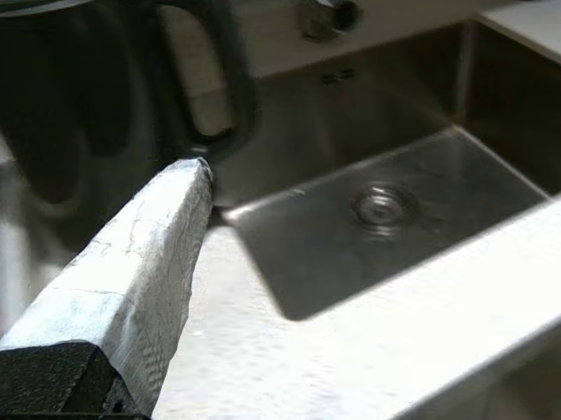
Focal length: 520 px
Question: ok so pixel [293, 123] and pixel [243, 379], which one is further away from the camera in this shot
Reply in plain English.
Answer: Pixel [293, 123] is the more distant one.

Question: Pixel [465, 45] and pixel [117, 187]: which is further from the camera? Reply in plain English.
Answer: The farther one is pixel [465, 45].

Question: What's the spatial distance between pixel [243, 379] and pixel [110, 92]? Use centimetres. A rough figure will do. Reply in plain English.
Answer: It's about 21 cm.

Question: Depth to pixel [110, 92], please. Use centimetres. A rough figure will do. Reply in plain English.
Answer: That's 36 cm.

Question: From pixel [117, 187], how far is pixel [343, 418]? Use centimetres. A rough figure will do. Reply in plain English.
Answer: About 24 cm apart.

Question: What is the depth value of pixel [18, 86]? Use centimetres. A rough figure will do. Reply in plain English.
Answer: The depth is 34 cm.

